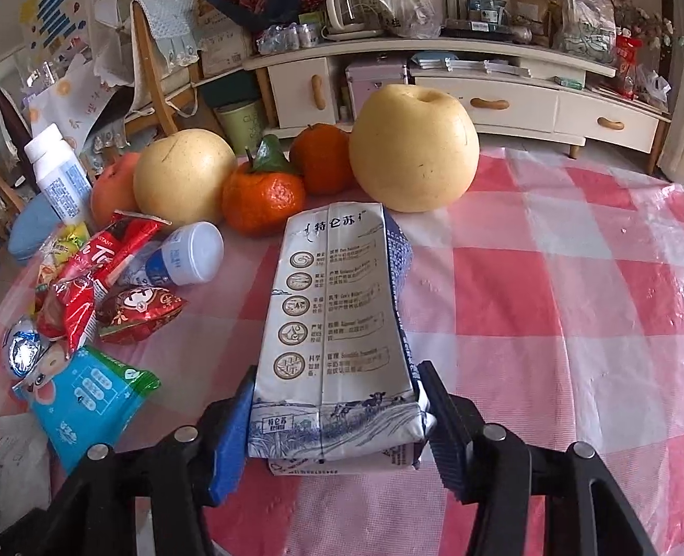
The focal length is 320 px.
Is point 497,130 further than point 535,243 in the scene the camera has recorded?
Yes

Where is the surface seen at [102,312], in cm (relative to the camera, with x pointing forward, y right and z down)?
(14.2, -13.4, 1.8)

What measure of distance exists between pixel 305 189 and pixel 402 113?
8.5 cm

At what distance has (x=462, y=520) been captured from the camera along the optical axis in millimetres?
83

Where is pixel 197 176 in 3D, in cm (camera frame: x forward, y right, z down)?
(18.2, -9.1, -6.5)

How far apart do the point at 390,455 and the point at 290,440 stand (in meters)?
0.030

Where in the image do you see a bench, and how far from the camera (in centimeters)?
(580, 289), 13.7 centimeters

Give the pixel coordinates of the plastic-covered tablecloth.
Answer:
(659,273)

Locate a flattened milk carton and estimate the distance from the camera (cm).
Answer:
(340, 325), 11.6 cm

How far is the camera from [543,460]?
0.206ft

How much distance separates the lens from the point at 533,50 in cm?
76.3

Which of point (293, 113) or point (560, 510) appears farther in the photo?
point (293, 113)

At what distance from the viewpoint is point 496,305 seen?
142 mm

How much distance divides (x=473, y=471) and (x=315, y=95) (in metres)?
1.273

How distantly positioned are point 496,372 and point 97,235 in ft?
0.810

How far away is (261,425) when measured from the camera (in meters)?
0.090

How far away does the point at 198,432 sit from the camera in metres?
0.072

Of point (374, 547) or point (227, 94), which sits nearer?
point (374, 547)

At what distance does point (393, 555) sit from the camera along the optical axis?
79 millimetres

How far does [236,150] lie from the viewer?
140.3cm
